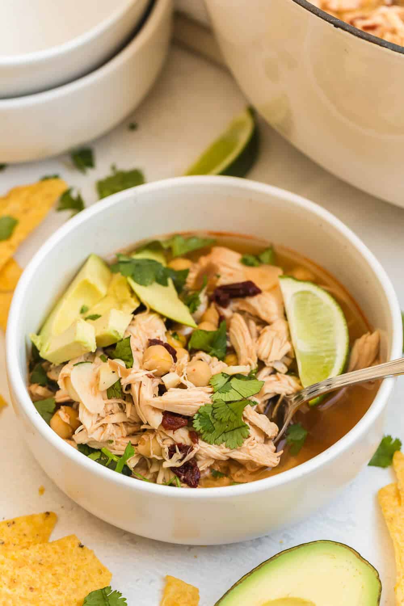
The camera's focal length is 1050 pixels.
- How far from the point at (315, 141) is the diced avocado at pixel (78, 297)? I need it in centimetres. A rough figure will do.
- That's roughly 13 cm.
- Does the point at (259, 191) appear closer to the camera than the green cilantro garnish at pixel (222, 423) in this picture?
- No
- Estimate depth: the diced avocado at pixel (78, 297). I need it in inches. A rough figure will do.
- Around 18 in.
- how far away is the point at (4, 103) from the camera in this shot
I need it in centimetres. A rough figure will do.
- The depth is 49 cm.
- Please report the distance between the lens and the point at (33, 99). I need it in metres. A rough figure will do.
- Its depth is about 0.50 m.
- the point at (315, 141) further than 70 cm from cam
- No
